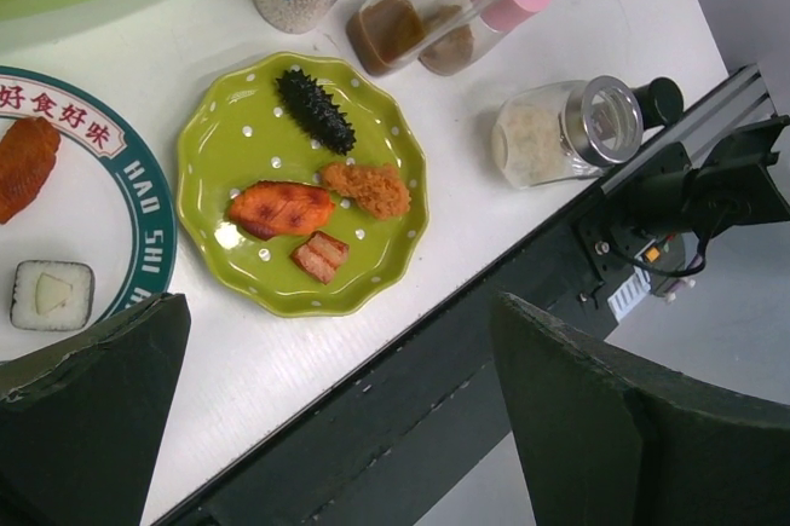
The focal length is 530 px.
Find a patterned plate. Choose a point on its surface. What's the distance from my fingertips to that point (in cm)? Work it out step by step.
Where the fingertips would meet: at (335, 306), depth ≈ 14.9 cm
Patterned plate: at (242, 144), depth ≈ 37.8 cm
Ahead = object depth - fingertip depth = 37.8 - 14.9 = 22.9 cm
Right of the fingertips ≈ -6.9 cm
Down from the fingertips ≈ -8.8 cm
Straight-line distance = √(ahead² + right² + down²) = √(22.9² + (-6.9)² + (-8.8)²) = 25.5 cm
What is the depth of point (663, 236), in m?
0.53
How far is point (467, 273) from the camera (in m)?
0.46
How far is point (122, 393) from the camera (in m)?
0.11
